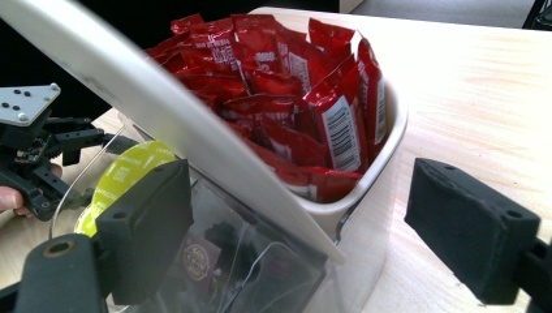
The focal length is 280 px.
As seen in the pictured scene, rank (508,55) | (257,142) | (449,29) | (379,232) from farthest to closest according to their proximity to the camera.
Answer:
(449,29) → (508,55) → (379,232) → (257,142)

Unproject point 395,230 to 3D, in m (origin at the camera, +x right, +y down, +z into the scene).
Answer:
(0.091, 0.056, 0.215)

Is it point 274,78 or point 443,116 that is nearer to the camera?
point 274,78

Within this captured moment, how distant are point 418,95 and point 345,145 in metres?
0.24

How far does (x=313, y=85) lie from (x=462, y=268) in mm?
86

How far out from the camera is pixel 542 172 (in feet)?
0.70

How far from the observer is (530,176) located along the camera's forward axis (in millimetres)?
215

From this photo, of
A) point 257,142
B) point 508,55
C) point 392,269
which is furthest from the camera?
point 508,55

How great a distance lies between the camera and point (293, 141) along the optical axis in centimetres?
9.8

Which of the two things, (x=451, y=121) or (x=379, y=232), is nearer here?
(x=379, y=232)

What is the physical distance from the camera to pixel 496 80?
0.950ft

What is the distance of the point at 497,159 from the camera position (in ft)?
0.76

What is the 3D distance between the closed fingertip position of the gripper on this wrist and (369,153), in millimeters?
35

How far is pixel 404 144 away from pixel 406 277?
12.4cm

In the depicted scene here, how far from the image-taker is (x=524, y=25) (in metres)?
0.76

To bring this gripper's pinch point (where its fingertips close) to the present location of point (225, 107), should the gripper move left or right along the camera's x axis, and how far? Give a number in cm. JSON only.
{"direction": "left", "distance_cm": 2.9}

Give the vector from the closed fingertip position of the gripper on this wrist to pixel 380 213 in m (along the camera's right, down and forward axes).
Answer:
(0.036, 0.018, 0.008)

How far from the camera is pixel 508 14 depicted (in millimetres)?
1369

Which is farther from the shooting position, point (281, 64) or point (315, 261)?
point (281, 64)

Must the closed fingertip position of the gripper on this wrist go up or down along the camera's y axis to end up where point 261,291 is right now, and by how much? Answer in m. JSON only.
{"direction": "down", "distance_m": 0.047}

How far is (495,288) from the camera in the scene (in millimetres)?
68

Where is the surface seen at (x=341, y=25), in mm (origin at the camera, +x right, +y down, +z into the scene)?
(106, -209, 452)

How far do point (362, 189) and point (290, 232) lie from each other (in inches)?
1.41

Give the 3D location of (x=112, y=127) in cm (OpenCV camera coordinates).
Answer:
(-24.4, -4.3, 42.3)

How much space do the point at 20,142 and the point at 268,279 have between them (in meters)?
0.28

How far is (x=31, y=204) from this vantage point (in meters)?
0.25

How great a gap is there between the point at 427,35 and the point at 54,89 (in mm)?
442
